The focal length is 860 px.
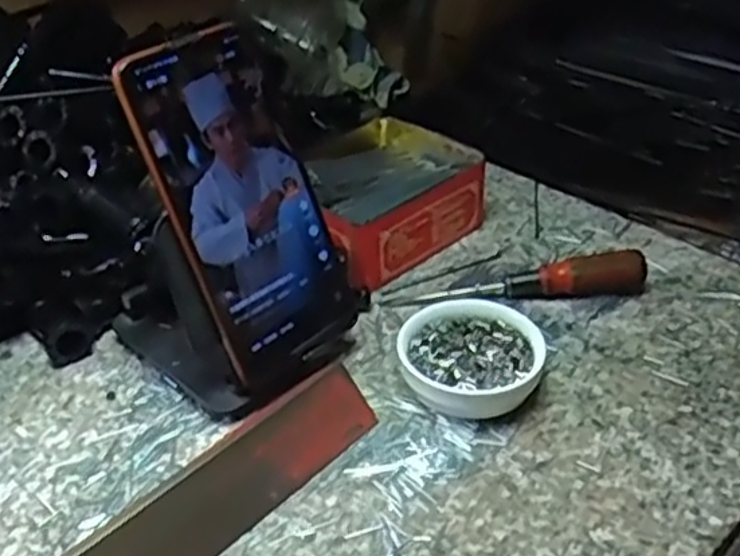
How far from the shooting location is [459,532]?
37.2cm

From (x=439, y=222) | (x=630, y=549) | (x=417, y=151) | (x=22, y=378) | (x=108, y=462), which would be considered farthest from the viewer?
(x=417, y=151)

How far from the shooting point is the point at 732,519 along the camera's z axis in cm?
37.4

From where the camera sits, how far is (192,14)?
0.75 metres

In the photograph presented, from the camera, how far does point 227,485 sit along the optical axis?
37.7 cm

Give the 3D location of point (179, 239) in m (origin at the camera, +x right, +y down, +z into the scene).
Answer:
(-0.089, -0.018, 0.401)

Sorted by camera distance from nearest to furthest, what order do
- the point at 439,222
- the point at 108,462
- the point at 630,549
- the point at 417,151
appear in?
1. the point at 630,549
2. the point at 108,462
3. the point at 439,222
4. the point at 417,151

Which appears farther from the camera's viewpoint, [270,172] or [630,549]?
[270,172]

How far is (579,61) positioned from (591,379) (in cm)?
37.3

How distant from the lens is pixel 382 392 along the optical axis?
0.45 metres

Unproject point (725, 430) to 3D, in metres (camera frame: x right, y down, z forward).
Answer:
(0.173, 0.074, 0.418)

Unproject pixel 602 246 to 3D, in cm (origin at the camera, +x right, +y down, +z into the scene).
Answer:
(15.2, -2.1, 56.1)

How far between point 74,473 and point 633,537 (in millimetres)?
256

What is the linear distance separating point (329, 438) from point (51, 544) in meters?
0.13

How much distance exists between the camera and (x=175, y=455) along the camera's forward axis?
1.360 feet

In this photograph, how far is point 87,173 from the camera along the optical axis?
504 millimetres

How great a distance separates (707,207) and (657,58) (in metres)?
0.15

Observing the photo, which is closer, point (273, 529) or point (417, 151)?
point (273, 529)

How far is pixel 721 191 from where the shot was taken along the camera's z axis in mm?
609

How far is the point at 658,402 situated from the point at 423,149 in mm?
255

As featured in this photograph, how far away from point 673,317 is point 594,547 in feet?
0.58

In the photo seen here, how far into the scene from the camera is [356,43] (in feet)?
2.71

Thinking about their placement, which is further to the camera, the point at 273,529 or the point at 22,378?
the point at 22,378
